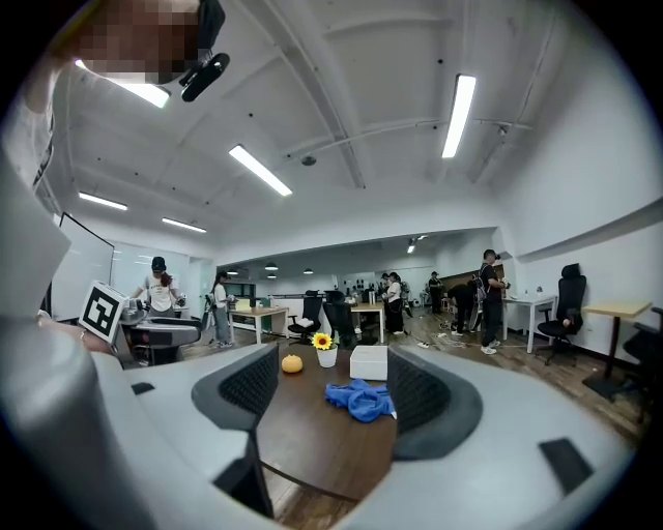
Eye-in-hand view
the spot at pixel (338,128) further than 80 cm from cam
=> yep
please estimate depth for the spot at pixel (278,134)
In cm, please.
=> roughly 197.3 cm
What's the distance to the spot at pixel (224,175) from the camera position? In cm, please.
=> roughly 266.2 cm
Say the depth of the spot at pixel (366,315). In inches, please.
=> roughly 159.5 in
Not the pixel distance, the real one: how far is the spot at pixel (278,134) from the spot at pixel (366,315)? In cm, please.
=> roughly 437.2 cm
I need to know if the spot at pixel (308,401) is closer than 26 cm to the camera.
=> nope
